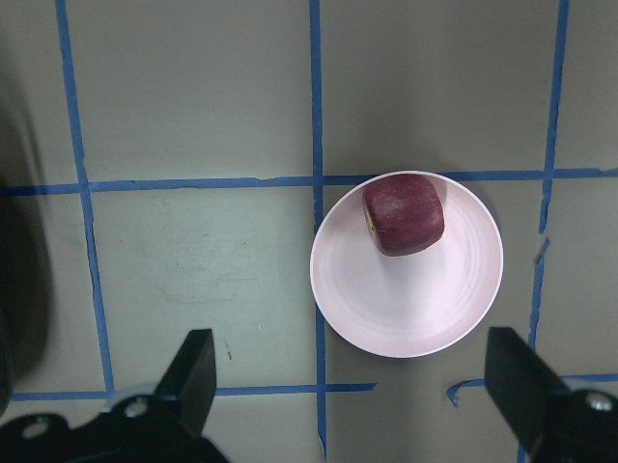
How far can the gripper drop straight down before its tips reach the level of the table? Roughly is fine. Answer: 13 inches
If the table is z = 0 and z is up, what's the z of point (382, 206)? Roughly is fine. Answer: 3 inches
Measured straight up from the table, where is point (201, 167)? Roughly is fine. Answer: 0 inches
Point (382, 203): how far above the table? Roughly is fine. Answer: 3 inches
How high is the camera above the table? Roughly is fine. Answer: 18 inches
